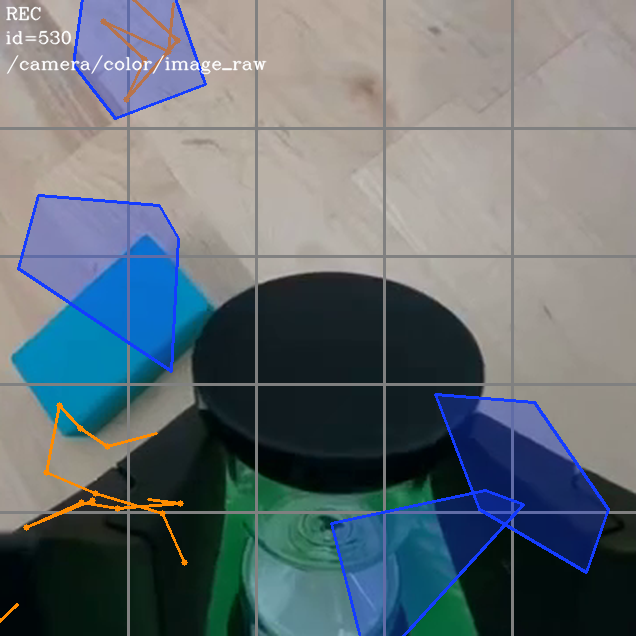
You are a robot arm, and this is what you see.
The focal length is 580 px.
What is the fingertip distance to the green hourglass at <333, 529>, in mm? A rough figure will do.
26 mm.
